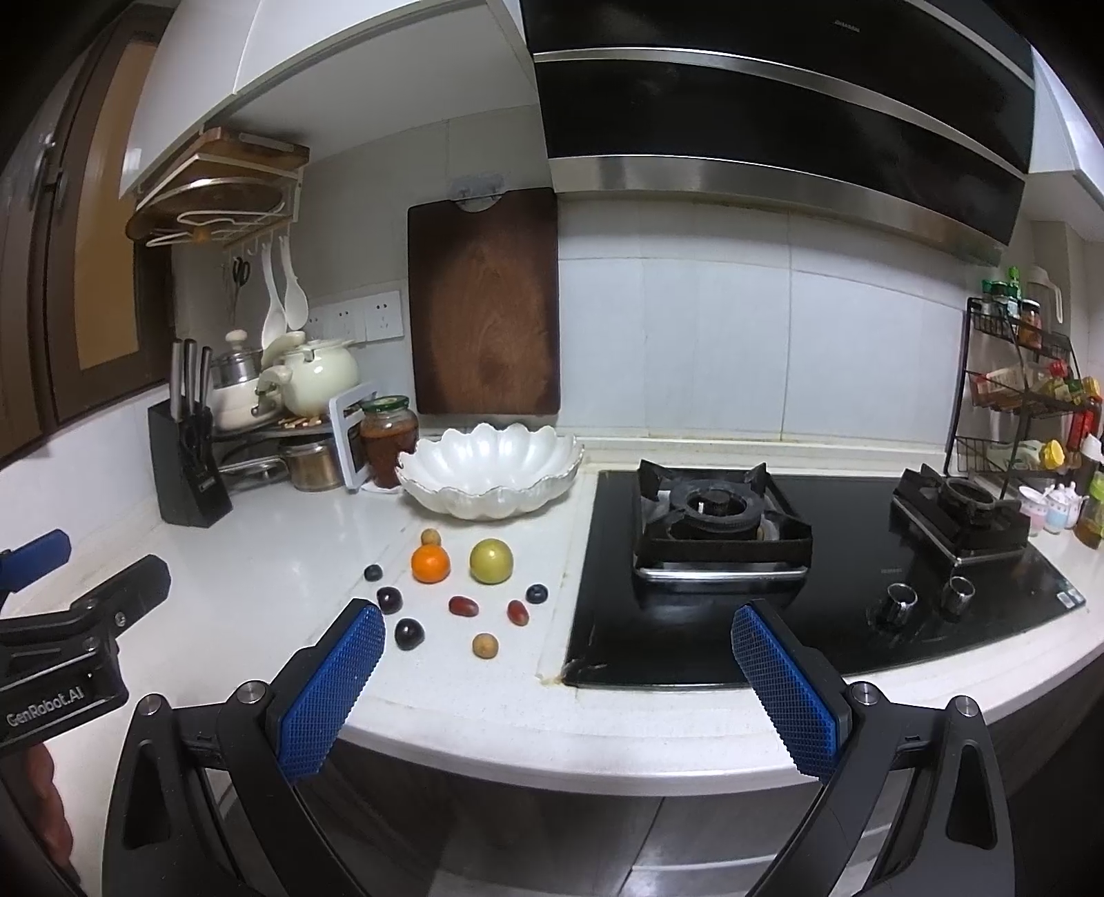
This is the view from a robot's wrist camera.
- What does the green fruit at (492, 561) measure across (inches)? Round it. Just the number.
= 2
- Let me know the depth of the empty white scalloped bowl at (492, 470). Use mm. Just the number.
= 725
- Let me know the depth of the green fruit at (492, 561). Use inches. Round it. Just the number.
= 17
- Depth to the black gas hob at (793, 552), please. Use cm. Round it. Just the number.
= 41
